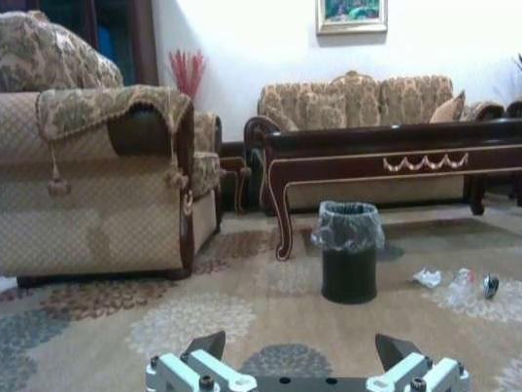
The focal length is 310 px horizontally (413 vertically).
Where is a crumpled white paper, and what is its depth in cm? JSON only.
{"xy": [426, 278], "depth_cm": 128.3}
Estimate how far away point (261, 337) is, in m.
1.014
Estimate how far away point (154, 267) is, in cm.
146.7
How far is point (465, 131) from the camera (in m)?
1.591
